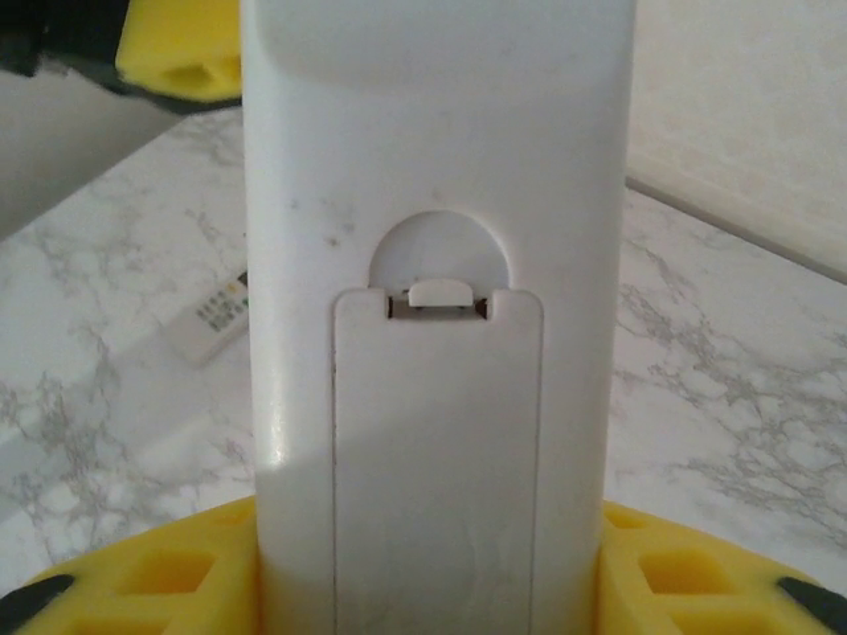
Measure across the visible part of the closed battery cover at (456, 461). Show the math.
Real span ≈ 2.5 cm
Endpoints: (334, 461), (536, 461)
Span in the image = 536 − 334 = 202 px
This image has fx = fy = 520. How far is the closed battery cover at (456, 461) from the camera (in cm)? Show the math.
Distance from the camera = focal length × real span / span in the image = 520 × 2.5 / 202 = 6.4 cm
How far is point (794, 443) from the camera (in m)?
0.43
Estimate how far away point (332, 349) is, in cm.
6.3
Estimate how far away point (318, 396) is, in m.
0.06
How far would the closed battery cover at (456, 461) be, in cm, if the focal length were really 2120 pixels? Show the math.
Distance from the camera = focal length × real span / span in the image = 2120 × 2.5 / 202 = 26.2 cm
